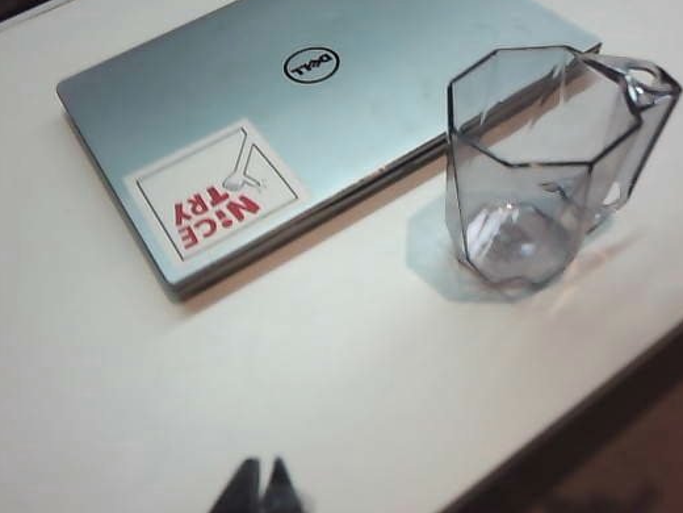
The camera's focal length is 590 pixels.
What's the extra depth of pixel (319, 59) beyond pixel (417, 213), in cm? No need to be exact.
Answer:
6cm
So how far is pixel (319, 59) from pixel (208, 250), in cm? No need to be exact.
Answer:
17cm
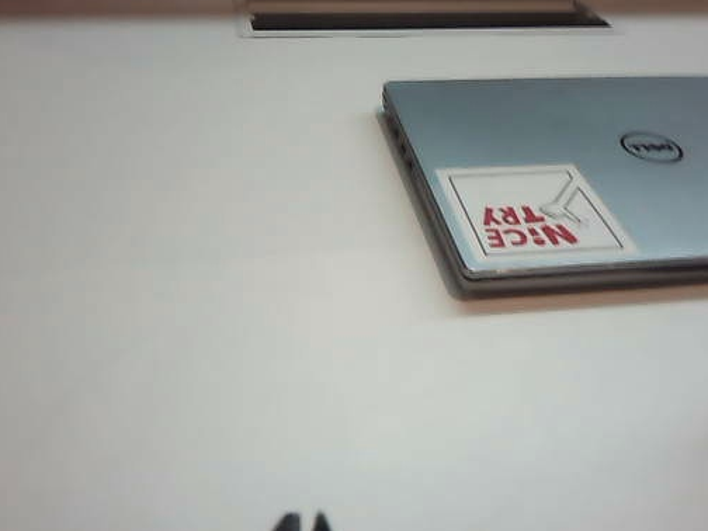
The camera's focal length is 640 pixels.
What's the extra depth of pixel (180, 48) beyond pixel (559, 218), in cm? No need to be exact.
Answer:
21cm
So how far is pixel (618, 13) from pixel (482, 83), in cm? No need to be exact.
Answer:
33cm
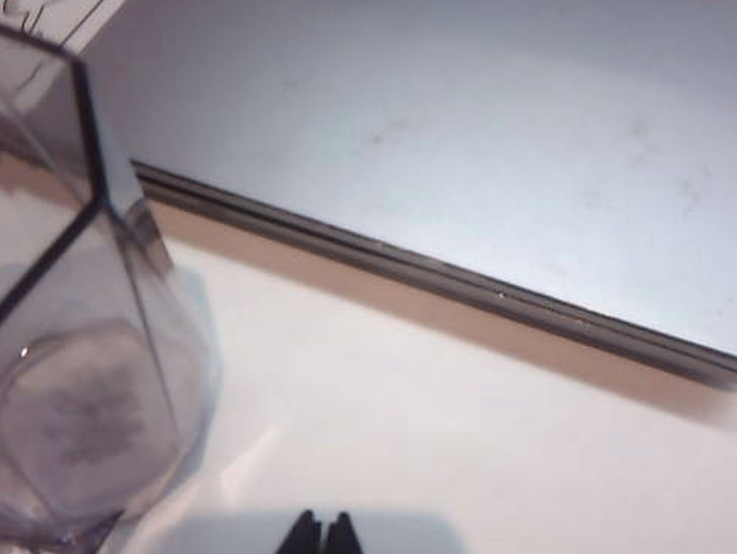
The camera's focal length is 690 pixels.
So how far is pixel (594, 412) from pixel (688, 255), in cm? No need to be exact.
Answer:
5cm
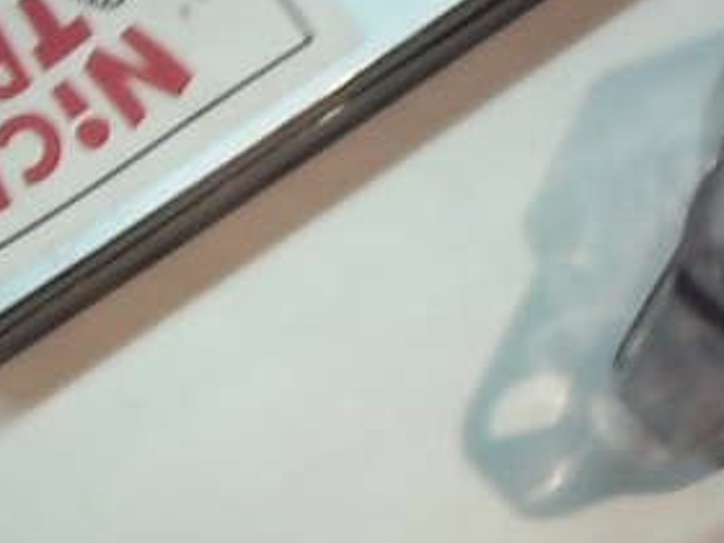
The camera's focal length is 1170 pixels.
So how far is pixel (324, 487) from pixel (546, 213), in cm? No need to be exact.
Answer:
7cm
